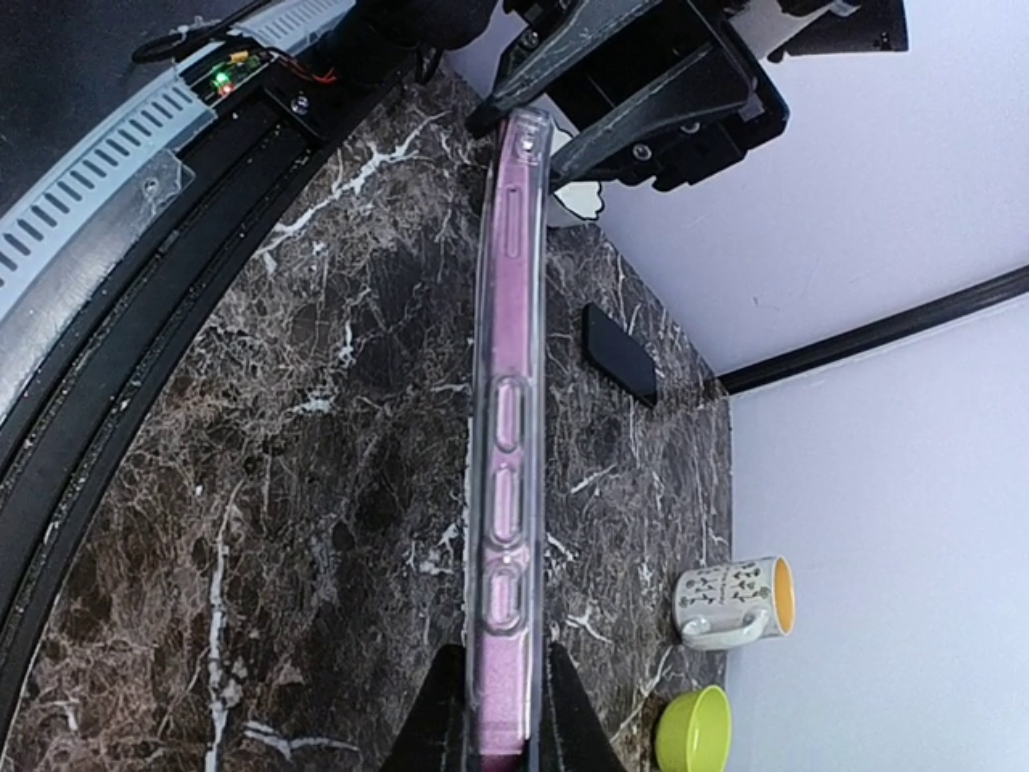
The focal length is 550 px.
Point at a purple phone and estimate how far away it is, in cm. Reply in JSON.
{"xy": [505, 603], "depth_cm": 7.3}
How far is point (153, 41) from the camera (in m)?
0.27
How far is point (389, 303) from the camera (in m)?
0.38
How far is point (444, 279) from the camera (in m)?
0.43
